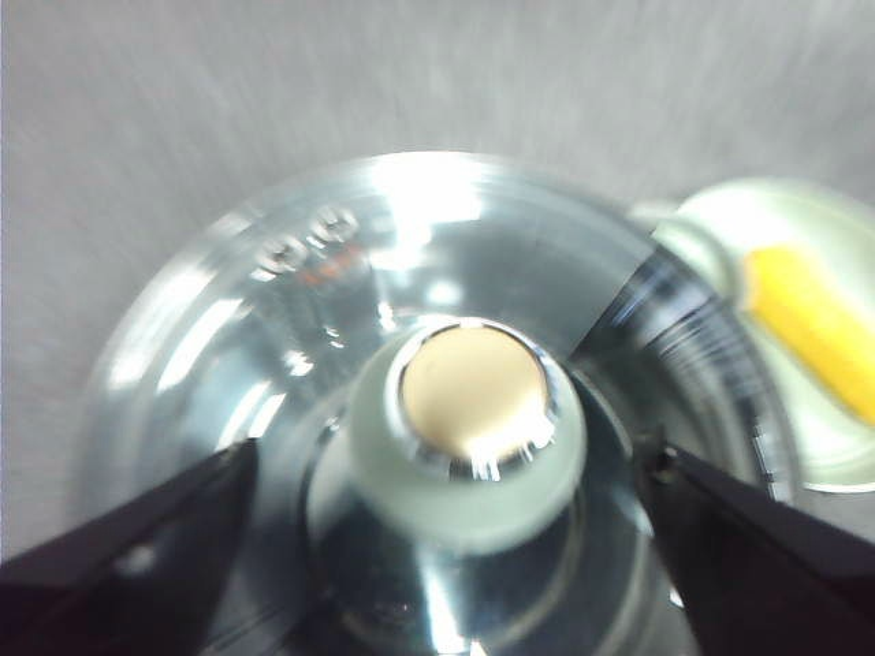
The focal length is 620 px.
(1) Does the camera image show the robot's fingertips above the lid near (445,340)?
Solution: nope
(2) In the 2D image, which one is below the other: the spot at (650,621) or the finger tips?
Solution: the spot at (650,621)
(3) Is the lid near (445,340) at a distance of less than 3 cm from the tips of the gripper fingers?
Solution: nope
